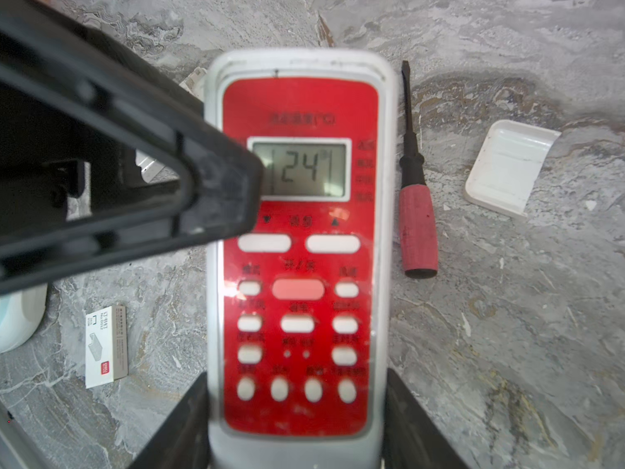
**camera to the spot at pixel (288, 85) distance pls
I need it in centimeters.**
About 7.1 cm.

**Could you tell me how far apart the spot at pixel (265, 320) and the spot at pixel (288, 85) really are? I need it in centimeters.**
Around 5.9 cm, point to point.

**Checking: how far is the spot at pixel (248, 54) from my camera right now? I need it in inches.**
The spot at pixel (248, 54) sits about 2.8 in away.

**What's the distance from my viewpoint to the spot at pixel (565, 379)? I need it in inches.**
About 6.3 in from the camera.

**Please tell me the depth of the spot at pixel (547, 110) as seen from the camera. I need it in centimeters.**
Somewhere near 19.4 cm.

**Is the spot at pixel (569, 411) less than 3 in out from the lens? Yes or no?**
No

